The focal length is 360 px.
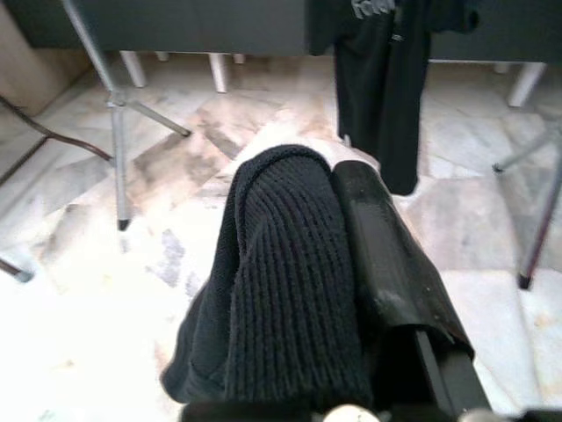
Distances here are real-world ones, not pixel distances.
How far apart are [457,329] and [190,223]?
101.5cm

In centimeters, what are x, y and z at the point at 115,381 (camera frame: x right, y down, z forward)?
(-36.7, 38.0, 77.9)

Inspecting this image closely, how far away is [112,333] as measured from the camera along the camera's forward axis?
84.7 cm

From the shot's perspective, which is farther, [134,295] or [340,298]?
[134,295]

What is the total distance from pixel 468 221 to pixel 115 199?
1.05 metres

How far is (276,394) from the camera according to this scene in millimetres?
64

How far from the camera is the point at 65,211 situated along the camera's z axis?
1.11 m

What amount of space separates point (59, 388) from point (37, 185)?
2.325 ft

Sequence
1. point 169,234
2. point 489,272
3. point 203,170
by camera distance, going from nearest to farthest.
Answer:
point 489,272
point 169,234
point 203,170

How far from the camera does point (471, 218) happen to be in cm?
98.5

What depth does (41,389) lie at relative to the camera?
78.0 cm

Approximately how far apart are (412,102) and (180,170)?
79.2 cm

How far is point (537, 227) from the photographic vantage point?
0.79m

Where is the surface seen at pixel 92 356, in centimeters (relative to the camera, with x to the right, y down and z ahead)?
(-43.7, 34.0, 81.6)

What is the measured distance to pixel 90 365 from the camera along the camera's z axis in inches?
31.70

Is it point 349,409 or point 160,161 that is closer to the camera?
point 349,409

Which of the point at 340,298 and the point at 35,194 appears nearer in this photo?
the point at 340,298

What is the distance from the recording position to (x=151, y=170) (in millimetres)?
1201

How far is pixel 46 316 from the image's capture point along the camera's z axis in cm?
88.6

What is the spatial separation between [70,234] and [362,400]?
1171 mm

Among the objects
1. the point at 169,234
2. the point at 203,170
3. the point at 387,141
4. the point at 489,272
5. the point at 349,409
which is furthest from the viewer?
the point at 203,170

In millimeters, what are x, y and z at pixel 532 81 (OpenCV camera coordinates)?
(843, -428, 1213)

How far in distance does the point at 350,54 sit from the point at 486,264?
60.5cm
